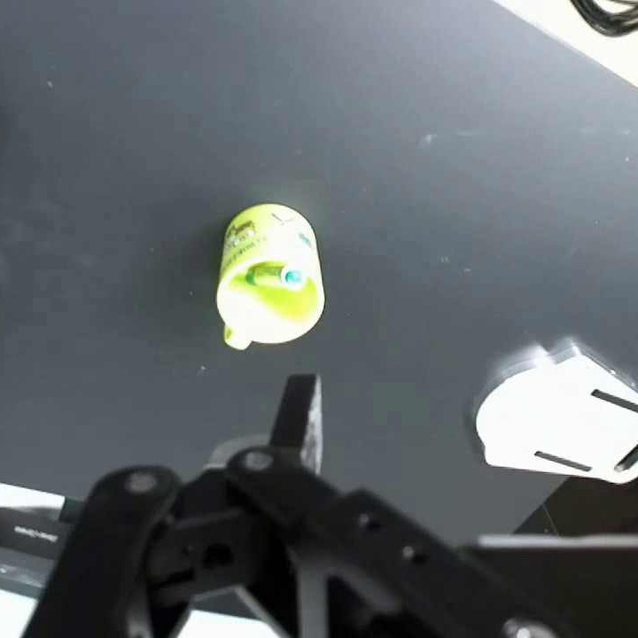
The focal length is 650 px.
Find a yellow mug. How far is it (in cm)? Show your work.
Position in the image: (252, 308)
Opposite edges: (256, 205), (277, 342)
Size in pixels = sqrt((277 - 256)^2 + (342 - 205)^2) = 139 px
True size ≈ 12.3 cm
Depth = focal length * true size / size in pixels = 650 * 12.3 / 139 = 57.5 cm
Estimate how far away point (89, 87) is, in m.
0.510
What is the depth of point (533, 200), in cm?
62.6
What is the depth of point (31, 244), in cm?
58.2
